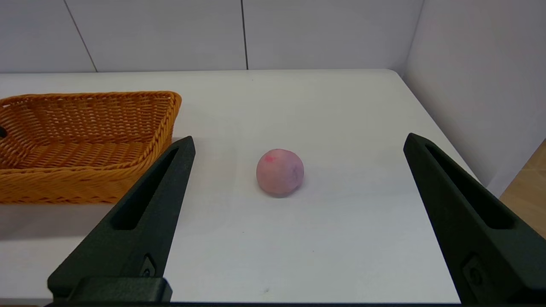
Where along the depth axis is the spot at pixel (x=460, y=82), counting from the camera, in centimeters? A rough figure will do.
Close to 45 centimeters.
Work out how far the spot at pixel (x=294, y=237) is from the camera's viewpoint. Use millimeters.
I'd say 296 millimeters.
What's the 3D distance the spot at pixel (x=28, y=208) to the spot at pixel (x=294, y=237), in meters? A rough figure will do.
0.33 meters or so.
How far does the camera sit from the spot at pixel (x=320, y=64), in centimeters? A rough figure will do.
Looks like 66 centimeters.
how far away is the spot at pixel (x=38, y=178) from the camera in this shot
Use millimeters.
The camera is 284 millimeters from the spot at pixel (x=38, y=178).
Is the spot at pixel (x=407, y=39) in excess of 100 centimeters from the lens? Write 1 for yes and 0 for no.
0
